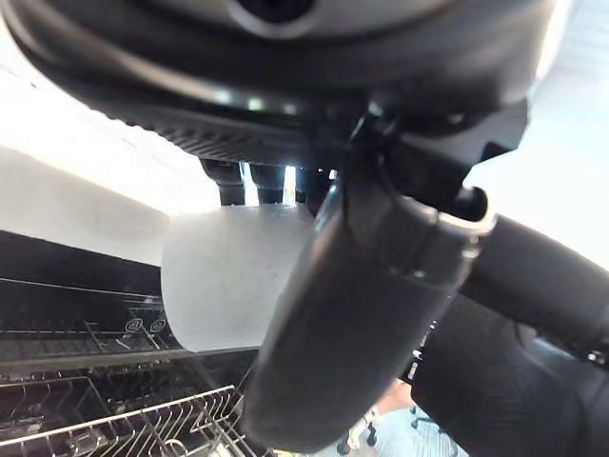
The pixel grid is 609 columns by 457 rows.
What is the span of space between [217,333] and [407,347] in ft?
0.28

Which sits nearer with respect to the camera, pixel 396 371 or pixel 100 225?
pixel 396 371

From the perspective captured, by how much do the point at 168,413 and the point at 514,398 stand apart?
0.46m

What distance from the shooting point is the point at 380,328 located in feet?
0.20

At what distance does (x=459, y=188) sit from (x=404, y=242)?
1.7cm

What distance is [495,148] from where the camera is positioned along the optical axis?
0.06m

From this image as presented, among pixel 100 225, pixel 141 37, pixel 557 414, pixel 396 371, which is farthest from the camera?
pixel 100 225

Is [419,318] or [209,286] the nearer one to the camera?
[419,318]

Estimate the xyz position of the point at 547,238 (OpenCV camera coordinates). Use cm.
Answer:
(6.9, 0.0, 8.7)

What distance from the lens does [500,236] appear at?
87 mm

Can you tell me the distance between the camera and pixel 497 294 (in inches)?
3.55

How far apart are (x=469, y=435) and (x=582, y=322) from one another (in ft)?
0.23

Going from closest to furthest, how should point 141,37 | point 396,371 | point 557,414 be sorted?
point 141,37, point 396,371, point 557,414

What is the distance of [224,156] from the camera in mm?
77

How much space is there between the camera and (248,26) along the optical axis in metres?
0.04

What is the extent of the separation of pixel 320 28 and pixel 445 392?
0.15 meters

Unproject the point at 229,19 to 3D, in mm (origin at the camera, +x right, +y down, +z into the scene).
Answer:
(-12, -30, 40)

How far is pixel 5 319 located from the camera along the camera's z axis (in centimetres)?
19.5

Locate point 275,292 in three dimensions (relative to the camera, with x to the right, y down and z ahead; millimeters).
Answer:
(-16, 21, 113)

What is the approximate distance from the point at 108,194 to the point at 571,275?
0.21m

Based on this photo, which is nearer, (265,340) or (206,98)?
(206,98)

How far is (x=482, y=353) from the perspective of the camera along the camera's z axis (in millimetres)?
124

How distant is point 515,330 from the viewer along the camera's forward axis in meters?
0.12
